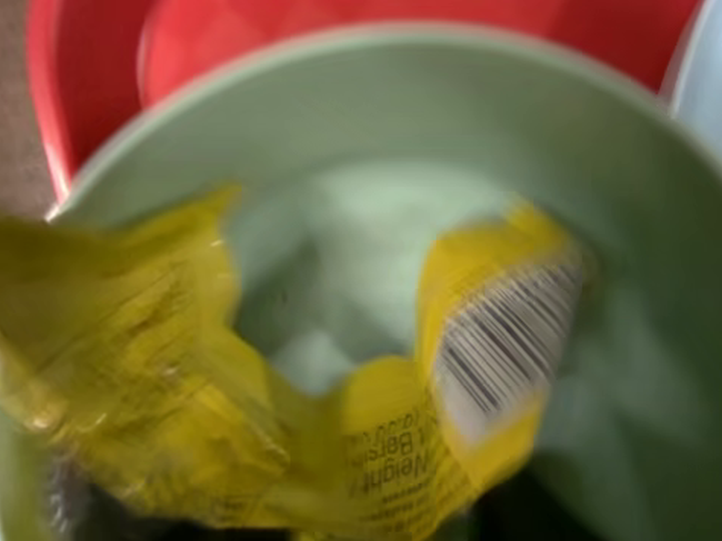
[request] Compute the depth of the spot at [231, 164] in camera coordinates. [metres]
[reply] Around 0.081 metres.
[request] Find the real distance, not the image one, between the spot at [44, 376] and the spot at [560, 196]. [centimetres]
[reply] Around 8.8 centimetres.
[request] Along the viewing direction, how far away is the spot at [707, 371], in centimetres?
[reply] Around 7.9 centimetres.
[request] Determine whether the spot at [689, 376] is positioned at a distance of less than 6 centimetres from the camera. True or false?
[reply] False.
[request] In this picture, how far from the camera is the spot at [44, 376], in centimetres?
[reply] Around 7.4 centimetres.
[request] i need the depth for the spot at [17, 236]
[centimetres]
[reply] Around 7.2 centimetres.
